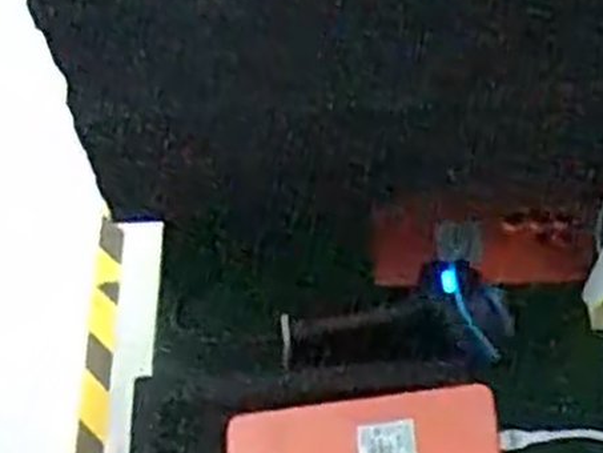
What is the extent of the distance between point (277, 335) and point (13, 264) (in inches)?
62.93

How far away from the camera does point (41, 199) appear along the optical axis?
225.4cm

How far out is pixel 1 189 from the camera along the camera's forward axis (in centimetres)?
225.9

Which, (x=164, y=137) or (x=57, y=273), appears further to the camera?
(x=57, y=273)

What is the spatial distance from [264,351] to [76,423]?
1.006 m

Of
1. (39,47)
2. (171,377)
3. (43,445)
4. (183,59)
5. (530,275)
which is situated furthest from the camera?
(39,47)

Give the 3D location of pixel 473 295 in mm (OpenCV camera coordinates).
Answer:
(131, 52, 792)

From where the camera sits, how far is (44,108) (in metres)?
2.240

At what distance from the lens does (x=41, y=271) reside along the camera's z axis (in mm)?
2235

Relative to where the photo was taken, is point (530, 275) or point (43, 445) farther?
point (43, 445)

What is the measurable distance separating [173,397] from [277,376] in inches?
3.05

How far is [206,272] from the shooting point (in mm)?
782

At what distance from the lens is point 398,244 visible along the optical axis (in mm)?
939

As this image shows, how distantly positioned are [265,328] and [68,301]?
4.922 ft

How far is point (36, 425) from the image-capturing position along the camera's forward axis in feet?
5.678

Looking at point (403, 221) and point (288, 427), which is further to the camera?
point (403, 221)

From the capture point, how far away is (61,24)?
0.653 m

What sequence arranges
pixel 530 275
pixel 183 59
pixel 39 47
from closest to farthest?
pixel 183 59
pixel 530 275
pixel 39 47

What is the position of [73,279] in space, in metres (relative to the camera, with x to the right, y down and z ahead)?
(-0.468, 0.109, 2.172)

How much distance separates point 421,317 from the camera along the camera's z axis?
76.8 centimetres

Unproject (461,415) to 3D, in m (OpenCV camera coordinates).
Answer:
(0.103, 0.121, 0.665)

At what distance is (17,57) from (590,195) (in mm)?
1591

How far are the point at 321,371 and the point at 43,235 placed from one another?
161.1 cm
